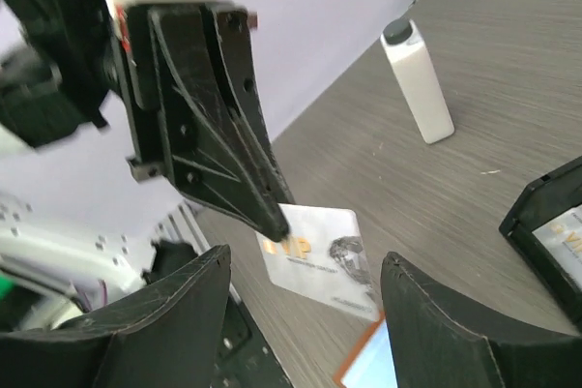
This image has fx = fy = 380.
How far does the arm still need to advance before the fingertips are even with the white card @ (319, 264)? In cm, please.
1.7 centimetres.
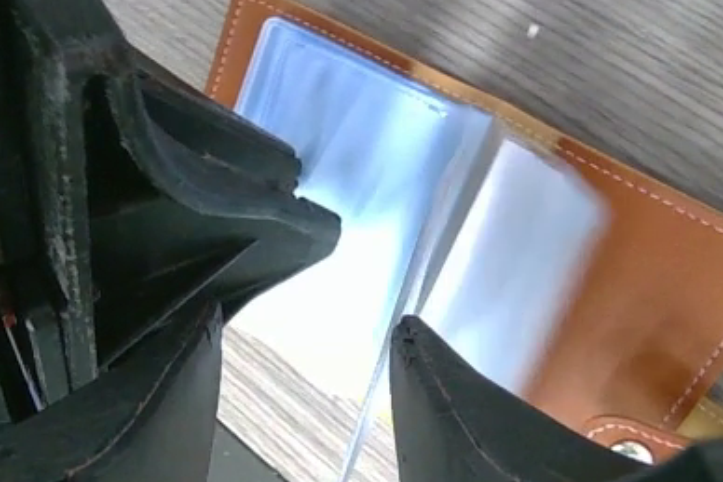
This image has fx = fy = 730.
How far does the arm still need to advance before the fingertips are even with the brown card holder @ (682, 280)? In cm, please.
2.1 centimetres.
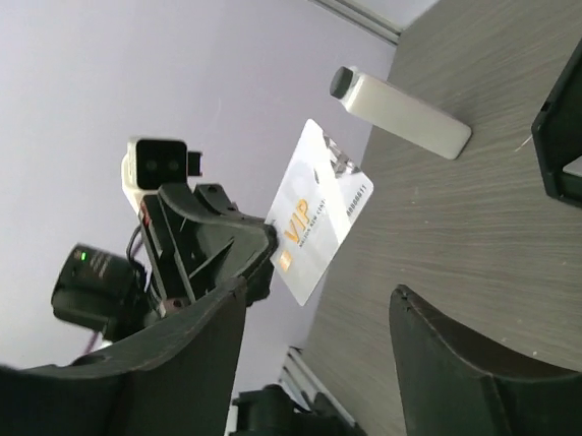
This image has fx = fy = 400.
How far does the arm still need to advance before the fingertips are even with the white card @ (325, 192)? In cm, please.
5.9 centimetres.
